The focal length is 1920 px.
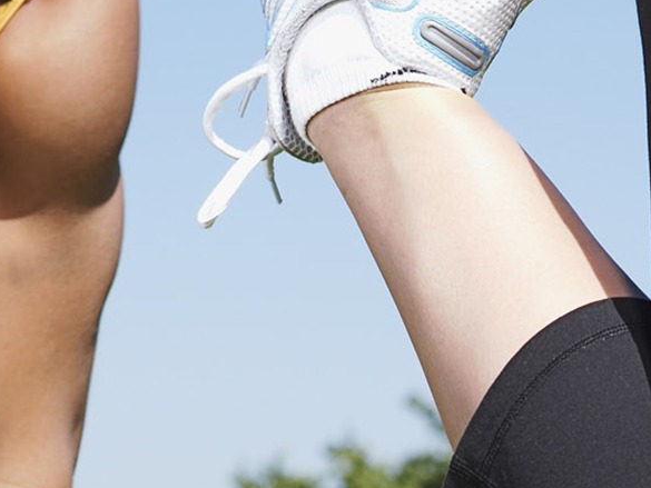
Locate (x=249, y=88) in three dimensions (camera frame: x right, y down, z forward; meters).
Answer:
(-0.06, -0.13, 1.62)

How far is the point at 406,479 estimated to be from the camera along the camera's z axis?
602 inches

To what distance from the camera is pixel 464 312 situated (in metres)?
1.32

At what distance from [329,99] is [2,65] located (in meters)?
1.05

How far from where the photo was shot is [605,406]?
1.28 m

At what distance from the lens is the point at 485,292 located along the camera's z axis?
132cm

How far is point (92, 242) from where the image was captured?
264 centimetres

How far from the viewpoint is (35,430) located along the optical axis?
2.64 m

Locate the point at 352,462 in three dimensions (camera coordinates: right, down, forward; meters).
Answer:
(0.21, 1.72, 15.32)

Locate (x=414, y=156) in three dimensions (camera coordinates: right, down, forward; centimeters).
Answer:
(6, -6, 138)

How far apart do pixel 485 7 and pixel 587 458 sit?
40 cm

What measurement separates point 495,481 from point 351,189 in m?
0.26

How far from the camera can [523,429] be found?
1.27 m

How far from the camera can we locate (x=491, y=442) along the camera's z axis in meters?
1.29

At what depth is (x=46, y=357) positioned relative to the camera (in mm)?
2632
